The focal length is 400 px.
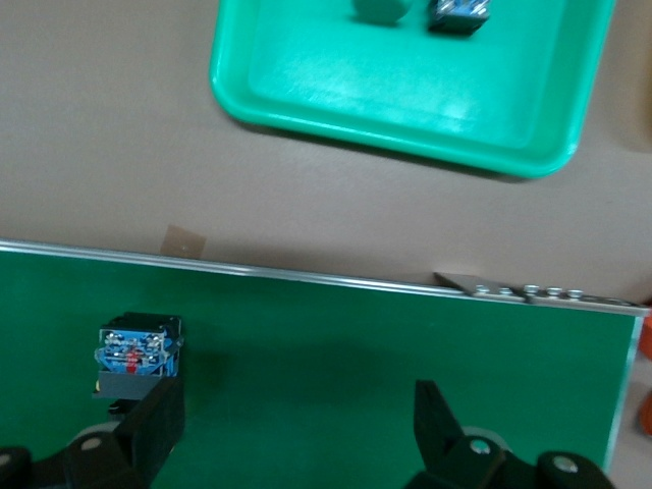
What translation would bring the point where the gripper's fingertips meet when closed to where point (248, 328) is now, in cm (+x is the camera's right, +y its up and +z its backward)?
(-3.6, 1.2, -6.6)

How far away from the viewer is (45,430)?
0.232 meters

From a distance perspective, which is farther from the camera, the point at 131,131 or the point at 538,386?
the point at 131,131

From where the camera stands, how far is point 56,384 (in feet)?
0.754

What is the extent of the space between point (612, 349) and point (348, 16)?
28.1 centimetres

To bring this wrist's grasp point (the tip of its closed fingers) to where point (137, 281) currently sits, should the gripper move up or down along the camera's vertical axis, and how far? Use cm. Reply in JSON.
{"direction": "up", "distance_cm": 3.9}

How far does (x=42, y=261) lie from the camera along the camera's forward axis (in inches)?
8.77

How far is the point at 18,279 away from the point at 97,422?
95mm

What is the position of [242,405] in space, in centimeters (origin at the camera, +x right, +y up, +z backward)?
(-5.1, -9.5, -23.4)

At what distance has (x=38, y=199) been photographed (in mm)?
285

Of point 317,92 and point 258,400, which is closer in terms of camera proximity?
point 258,400

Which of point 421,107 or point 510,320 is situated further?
point 421,107

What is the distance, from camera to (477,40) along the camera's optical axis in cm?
28.0

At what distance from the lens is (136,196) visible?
0.287m

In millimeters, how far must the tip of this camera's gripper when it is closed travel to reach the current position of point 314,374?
73

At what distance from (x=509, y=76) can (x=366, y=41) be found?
108 mm

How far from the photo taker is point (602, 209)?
0.299 meters

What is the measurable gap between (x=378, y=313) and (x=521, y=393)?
0.344 feet

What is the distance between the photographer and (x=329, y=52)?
278mm

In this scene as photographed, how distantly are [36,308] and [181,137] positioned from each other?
143 mm

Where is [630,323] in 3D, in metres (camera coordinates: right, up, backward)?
(0.187, -0.048, -0.243)

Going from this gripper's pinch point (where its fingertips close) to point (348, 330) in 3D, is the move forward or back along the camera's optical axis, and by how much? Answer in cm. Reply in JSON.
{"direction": "forward", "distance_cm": 6.9}

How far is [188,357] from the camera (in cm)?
23.0

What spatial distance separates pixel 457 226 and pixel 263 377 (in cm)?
17.6

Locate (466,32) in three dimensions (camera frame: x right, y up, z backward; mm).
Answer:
(97, 151, -276)
